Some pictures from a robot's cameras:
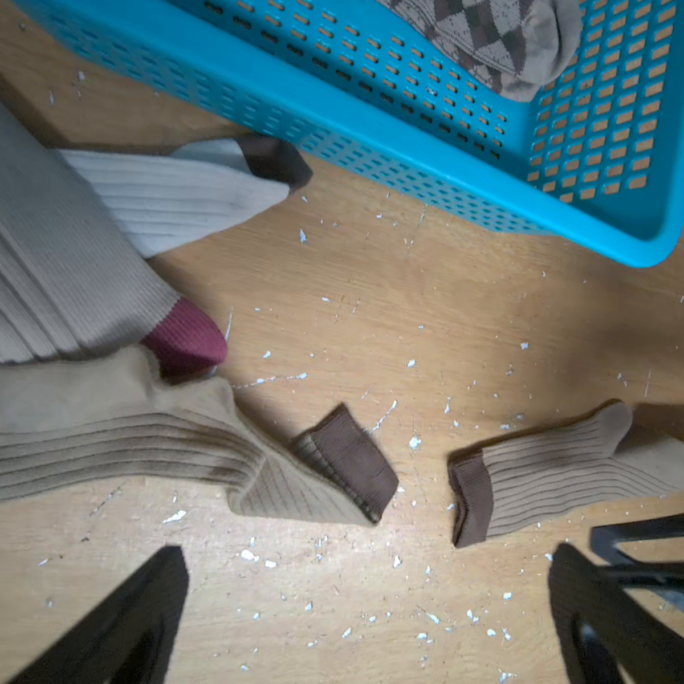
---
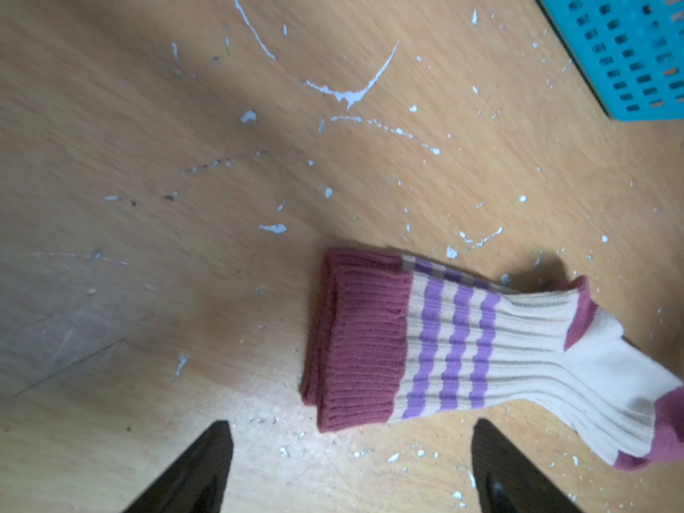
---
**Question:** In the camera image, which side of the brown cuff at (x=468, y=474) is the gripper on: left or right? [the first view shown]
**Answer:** Left.

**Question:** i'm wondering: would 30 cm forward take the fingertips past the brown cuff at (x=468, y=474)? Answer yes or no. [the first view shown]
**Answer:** Yes.

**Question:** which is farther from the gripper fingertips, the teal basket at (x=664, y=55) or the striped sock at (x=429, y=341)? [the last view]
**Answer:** The teal basket.

